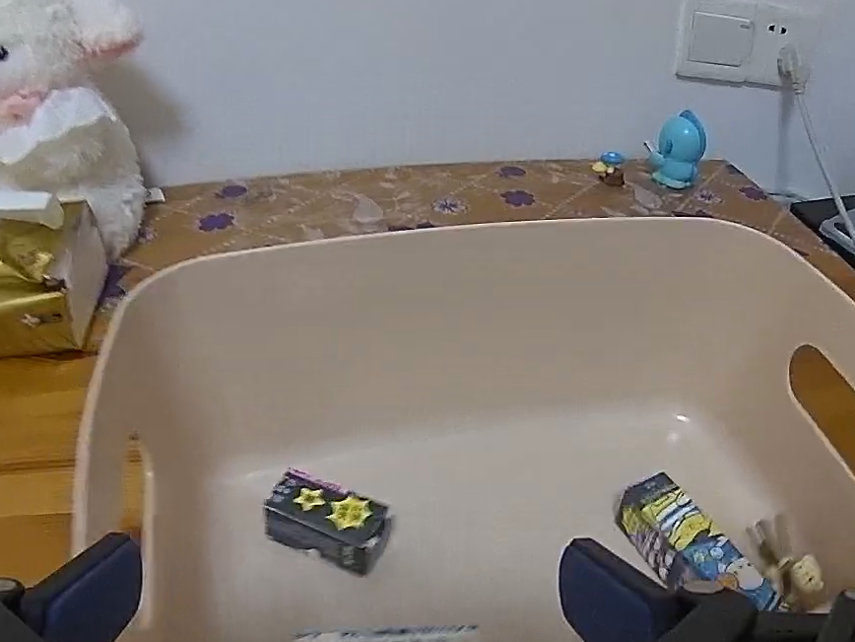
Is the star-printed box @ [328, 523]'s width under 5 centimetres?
Yes.

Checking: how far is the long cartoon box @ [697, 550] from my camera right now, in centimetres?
About 27.7 centimetres.

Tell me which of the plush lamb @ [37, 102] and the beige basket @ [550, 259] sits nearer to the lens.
The beige basket.

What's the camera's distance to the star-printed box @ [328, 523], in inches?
About 11.8 inches.

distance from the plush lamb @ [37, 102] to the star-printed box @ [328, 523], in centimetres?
About 35.6 centimetres.

